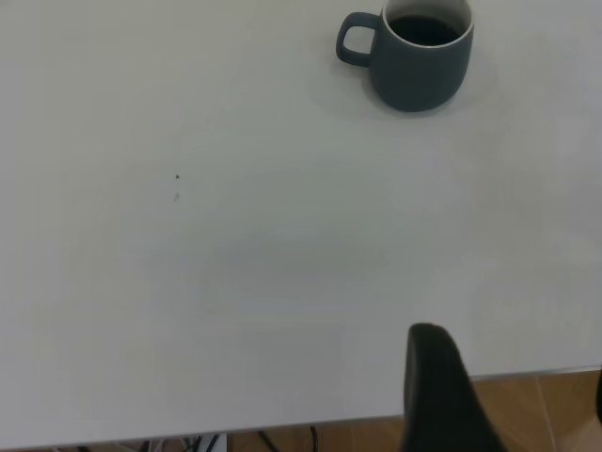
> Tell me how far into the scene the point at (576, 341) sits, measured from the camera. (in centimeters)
47.7 cm
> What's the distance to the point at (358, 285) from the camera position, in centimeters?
50.3 cm
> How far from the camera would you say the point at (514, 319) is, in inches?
19.2 in
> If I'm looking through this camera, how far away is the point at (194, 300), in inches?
19.8 in
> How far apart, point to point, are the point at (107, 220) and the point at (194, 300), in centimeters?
11.7 cm
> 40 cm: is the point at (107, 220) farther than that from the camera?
yes
